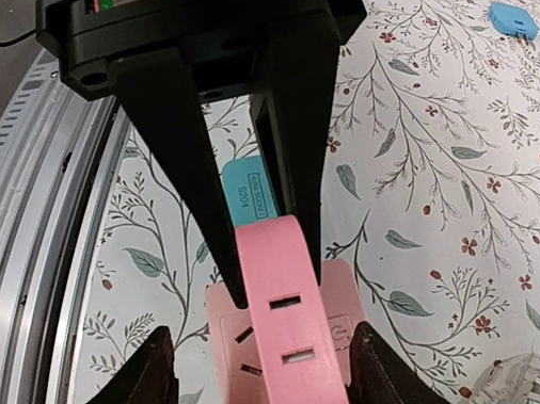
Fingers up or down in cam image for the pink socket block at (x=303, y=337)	up
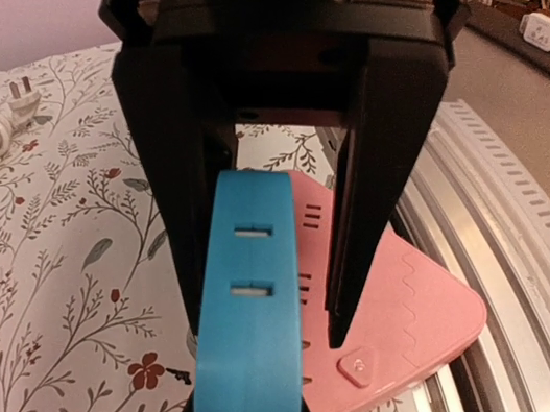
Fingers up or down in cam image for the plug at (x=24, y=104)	up
